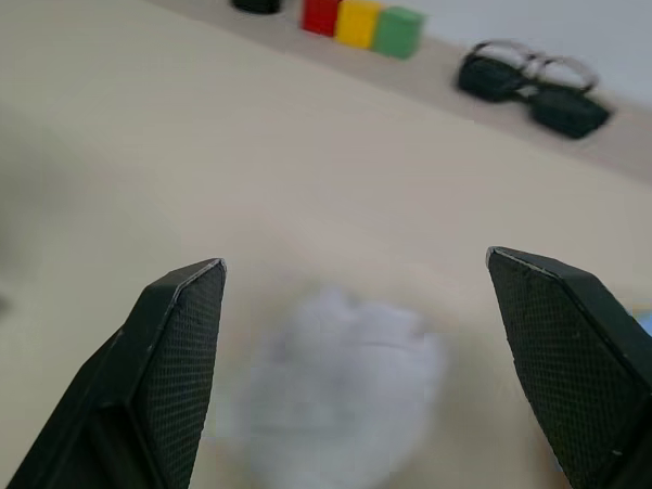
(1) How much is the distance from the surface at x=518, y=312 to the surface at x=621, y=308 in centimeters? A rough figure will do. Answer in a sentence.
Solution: It comes to 2cm.
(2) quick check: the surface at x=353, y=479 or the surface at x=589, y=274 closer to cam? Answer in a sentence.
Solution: The surface at x=589, y=274 is closer to the camera.
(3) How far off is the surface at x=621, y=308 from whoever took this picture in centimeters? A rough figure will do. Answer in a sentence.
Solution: It's roughly 7cm from the lens.
